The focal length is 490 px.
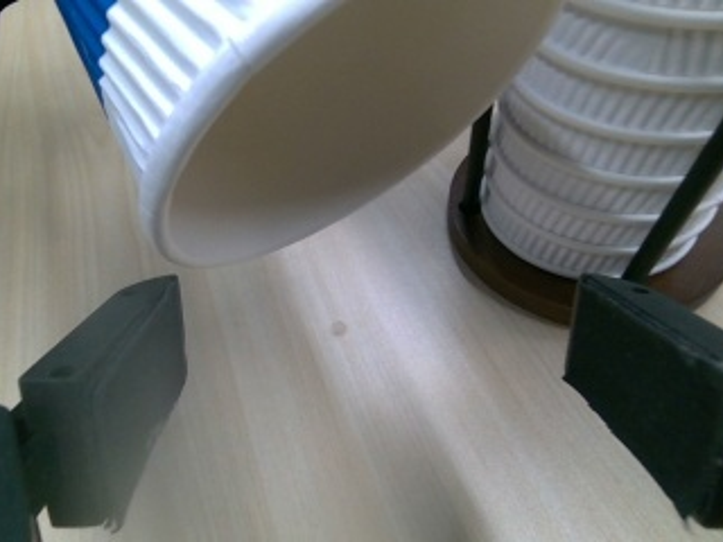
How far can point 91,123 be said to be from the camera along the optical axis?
0.900ft

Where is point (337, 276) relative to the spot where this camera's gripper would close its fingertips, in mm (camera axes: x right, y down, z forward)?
(-12, -6, 87)

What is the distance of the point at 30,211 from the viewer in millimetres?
233

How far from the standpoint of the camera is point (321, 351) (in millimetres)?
180

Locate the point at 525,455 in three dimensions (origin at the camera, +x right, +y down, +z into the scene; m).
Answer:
(0.051, 0.057, 0.156)

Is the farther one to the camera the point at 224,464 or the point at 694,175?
the point at 224,464

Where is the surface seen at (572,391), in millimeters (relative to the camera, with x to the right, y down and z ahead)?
(70, 40, 167)

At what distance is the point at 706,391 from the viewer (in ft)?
0.223

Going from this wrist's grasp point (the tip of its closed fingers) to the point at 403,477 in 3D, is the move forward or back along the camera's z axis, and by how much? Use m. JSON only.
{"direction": "forward", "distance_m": 0.040}

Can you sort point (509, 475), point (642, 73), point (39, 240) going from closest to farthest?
point (642, 73) → point (509, 475) → point (39, 240)

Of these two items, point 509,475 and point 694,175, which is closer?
point 694,175

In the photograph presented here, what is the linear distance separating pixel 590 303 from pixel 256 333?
0.126 meters

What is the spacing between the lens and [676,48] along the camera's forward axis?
0.113m

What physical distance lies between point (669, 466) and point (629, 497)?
0.286 ft

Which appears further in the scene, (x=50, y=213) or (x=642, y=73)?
(x=50, y=213)

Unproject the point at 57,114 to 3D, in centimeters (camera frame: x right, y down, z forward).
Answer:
(-18.3, -9.5, 28.2)

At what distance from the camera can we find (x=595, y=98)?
0.129m

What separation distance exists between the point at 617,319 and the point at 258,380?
4.88 inches

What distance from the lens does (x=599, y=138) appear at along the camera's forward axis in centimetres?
13.6

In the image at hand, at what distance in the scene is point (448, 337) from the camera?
7.12 inches

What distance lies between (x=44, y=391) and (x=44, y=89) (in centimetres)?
32.9

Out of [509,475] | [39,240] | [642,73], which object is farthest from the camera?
[39,240]

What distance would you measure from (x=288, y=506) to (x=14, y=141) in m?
0.261

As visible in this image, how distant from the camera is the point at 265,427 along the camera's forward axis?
0.537 feet

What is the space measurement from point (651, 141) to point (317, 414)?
0.414ft

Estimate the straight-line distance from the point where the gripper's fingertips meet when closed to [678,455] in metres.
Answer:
0.062

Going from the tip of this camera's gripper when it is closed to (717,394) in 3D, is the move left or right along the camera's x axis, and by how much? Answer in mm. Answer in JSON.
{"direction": "right", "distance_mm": 45}
